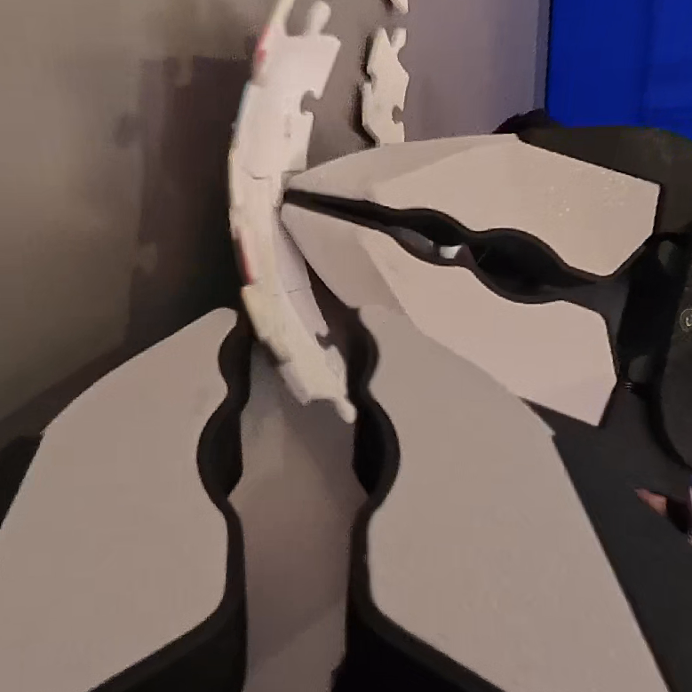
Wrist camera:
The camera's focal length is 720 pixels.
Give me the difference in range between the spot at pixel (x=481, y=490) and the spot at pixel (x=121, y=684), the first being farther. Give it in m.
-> 0.023 meters
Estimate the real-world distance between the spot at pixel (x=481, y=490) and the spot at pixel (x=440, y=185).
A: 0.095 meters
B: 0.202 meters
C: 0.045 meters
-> A
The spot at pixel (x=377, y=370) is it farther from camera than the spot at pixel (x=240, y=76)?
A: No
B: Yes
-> A
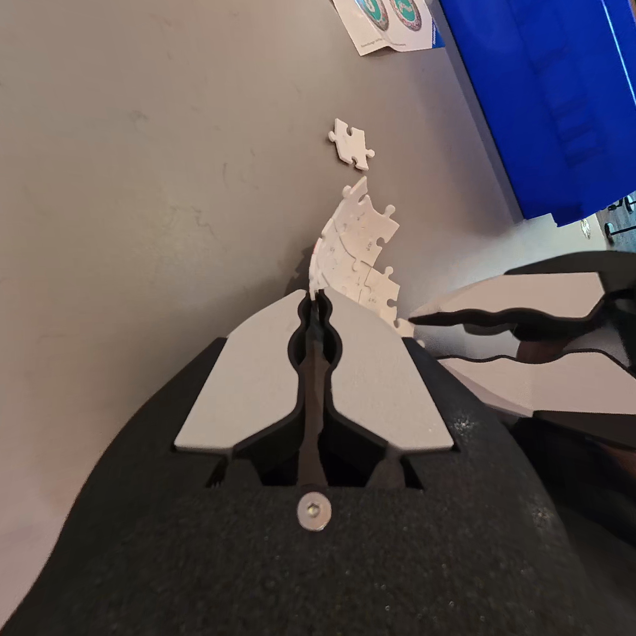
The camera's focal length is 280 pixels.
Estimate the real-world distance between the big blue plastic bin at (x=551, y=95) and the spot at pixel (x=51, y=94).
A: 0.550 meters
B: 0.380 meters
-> B
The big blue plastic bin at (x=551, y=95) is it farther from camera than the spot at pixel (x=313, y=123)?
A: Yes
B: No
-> A
